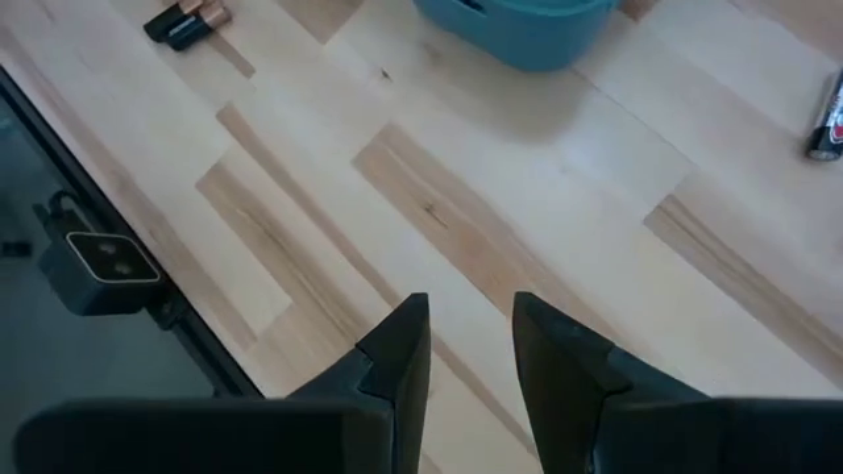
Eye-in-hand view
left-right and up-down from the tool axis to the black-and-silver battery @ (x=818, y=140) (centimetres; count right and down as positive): [18.8, -2.8]
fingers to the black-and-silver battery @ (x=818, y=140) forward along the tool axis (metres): 0.125
